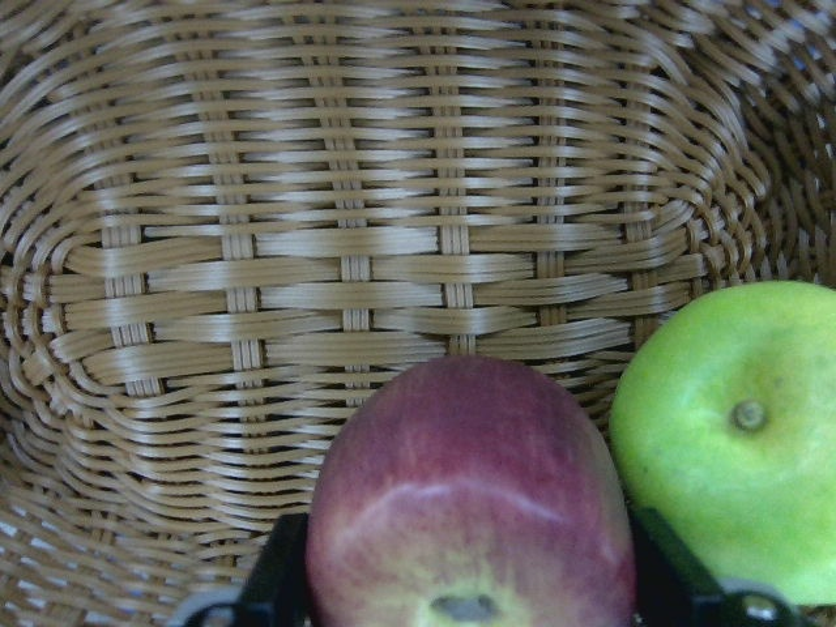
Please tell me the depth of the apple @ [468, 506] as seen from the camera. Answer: around 119 millimetres
